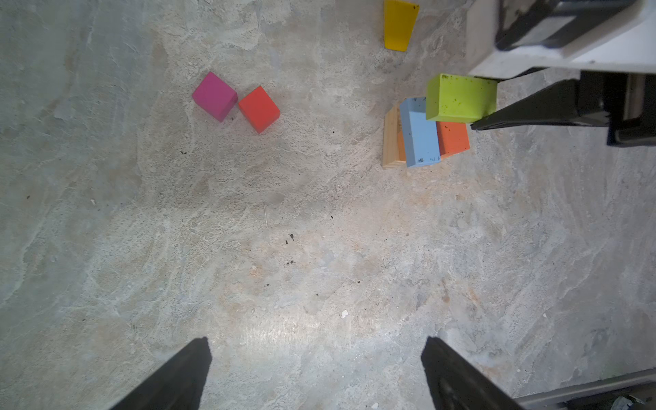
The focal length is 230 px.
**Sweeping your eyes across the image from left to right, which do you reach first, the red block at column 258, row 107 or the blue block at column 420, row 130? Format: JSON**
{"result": "the red block"}

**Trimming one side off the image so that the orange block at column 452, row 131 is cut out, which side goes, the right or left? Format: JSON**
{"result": "right"}

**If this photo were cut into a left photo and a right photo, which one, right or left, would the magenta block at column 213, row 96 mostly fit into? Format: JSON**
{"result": "left"}

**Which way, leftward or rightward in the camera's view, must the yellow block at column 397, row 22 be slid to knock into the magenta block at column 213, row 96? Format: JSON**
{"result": "leftward"}

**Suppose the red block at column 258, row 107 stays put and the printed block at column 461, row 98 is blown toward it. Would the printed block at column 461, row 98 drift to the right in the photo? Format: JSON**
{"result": "no"}

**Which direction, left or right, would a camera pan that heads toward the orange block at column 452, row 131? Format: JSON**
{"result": "right"}

